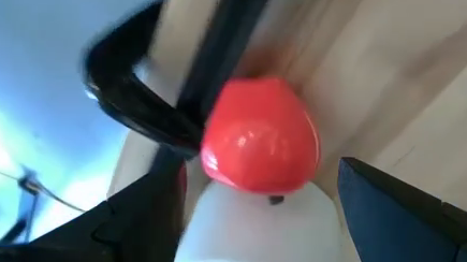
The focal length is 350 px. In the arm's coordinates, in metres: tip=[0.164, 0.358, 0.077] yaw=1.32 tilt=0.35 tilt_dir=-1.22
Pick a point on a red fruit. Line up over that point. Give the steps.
Red fruit: at (260, 136)
Going straight down, the gripper lands at: (306, 68)
Offset right in the picture ≈ -0.013 m
Offset up in the picture ≈ -0.016 m
Picture right, in the arm's axes = (cos(yaw), sin(yaw)) = (cos(1.32), sin(1.32)) = (0.248, 0.969)
Picture up, in the arm's axes = (-sin(yaw), cos(yaw)) = (-0.969, 0.248)
Move = offset right × picture right + offset up × picture up = -0.013 × (0.248, 0.969) + (-0.016) × (-0.969, 0.248) = (0.012, -0.017) m
New position = tip + move = (0.164, 0.358) + (0.012, -0.017) = (0.176, 0.341) m
Distance to move = √(0.012² + (-0.017)²) = 0.021 m
Lined up before the move (within 0.02 m)? 0.021 ≥ 0.02, so no
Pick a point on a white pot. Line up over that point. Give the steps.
White pot: at (251, 247)
Going straight down, the gripper lands at: (306, 68)
Offset right in the picture ≈ -0.013 m
Offset up in the picture ≈ -0.071 m
Picture right, in the arm's axes = (cos(yaw), sin(yaw)) = (cos(1.32), sin(1.32)) = (0.248, 0.969)
Picture up, in the arm's axes = (-sin(yaw), cos(yaw)) = (-0.969, 0.248)
Move = offset right × picture right + offset up × picture up = -0.013 × (0.248, 0.969) + (-0.071) × (-0.969, 0.248) = (0.066, -0.030) m
New position = tip + move = (0.164, 0.358) + (0.066, -0.030) = (0.230, 0.328) m
Distance to move = √(0.066² + (-0.030)²) = 0.072 m
Lined up before the move (within 0.02 m)? 0.072 ≥ 0.02, so no
